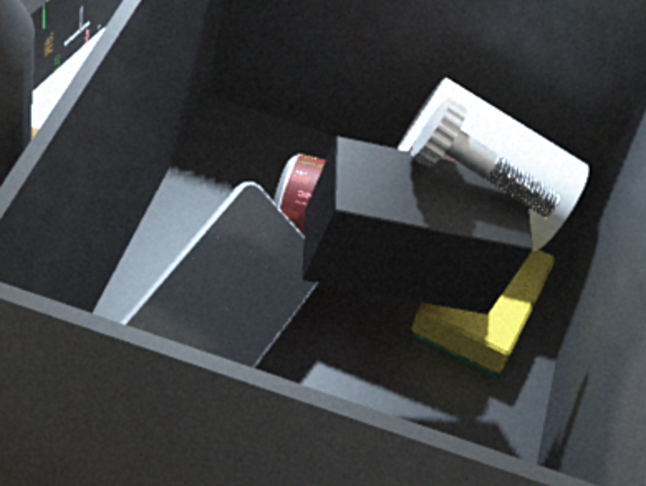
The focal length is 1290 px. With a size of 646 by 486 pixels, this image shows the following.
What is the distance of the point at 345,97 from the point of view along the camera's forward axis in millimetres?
911

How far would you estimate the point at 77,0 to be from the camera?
0.914 m

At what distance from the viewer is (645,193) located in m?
0.721

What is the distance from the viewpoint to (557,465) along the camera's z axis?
711 millimetres

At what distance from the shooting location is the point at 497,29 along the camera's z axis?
0.839m

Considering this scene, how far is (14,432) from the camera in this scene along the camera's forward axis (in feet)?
1.917

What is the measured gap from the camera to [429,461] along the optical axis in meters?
0.516

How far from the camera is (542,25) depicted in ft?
2.717

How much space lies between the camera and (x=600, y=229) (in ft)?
2.734

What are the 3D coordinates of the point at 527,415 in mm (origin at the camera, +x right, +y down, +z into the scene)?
(127, 107, 802)
